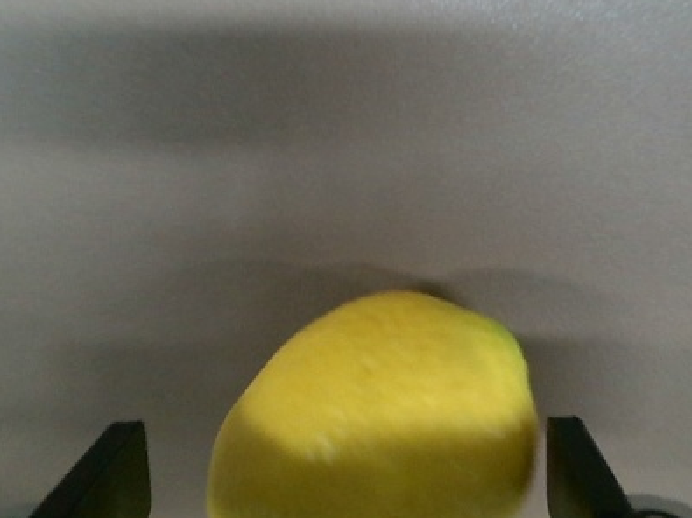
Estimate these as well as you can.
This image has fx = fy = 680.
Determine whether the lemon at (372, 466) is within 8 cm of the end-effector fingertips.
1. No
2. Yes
2. Yes
